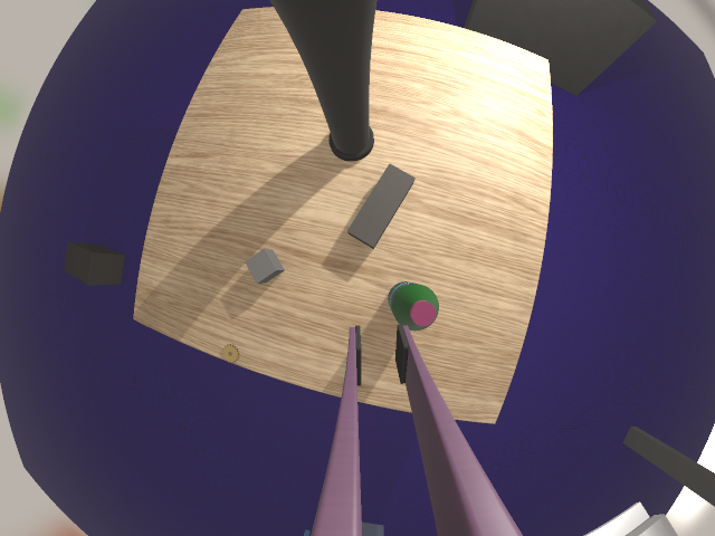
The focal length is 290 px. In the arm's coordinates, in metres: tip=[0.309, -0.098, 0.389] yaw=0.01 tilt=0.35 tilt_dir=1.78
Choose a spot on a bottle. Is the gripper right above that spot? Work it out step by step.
Bottle: at (418, 310)
Where the gripper would land: (374, 289)
Offset right in the image ≈ 0.050 m
Offset up in the image ≈ -0.015 m
Image right, in the arm's axes = (cos(yaw), sin(yaw)) = (cos(0.01), sin(0.01)) = (1.000, 0.010)
Image up, in the arm's axes = (-sin(yaw), cos(yaw)) = (-0.010, 1.000)
Move = offset right × image right + offset up × image up = 0.050 × (1.000, 0.010) + (-0.015) × (-0.010, 1.000) = (0.050, -0.014) m
New position = tip + move = (0.309, -0.098) + (0.050, -0.014) = (0.359, -0.112) m
Distance to move = √(0.050² + (-0.014)²) = 0.052 m
Lined up (within 0.02 m)? 0.052 ≥ 0.02, so no
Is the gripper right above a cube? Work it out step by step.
Cube: at (264, 266)
Where the gripper would land: (374, 289)
Offset right in the image ≈ -0.199 m
Offset up in the image ≈ 0.046 m
Image right, in the arm's axes = (cos(yaw), sin(yaw)) = (cos(0.01), sin(0.01)) = (1.000, 0.010)
Image up, in the arm's axes = (-sin(yaw), cos(yaw)) = (-0.010, 1.000)
Move = offset right × image right + offset up × image up = -0.199 × (1.000, 0.010) + 0.046 × (-0.010, 1.000) = (-0.199, 0.044) m
New position = tip + move = (0.309, -0.098) + (-0.199, 0.044) = (0.110, -0.054) m
Distance to move = √((-0.199)² + 0.044²) = 0.204 m
Lined up (within 0.02 m)? 0.204 ≥ 0.02, so no
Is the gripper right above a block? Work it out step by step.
Block: at (381, 206)
Where the gripper would land: (374, 289)
Offset right in the image ≈ 0.015 m
Offset up in the image ≈ 0.148 m
Image right, in the arm's axes = (cos(yaw), sin(yaw)) = (cos(0.01), sin(0.01)) = (1.000, 0.010)
Image up, in the arm's axes = (-sin(yaw), cos(yaw)) = (-0.010, 1.000)
Move = offset right × image right + offset up × image up = 0.015 × (1.000, 0.010) + 0.148 × (-0.010, 1.000) = (0.014, 0.148) m
New position = tip + move = (0.309, -0.098) + (0.014, 0.148) = (0.323, 0.050) m
Distance to move = √(0.014² + 0.148²) = 0.149 m
Lined up (within 0.02 m)? 0.149 ≥ 0.02, so no
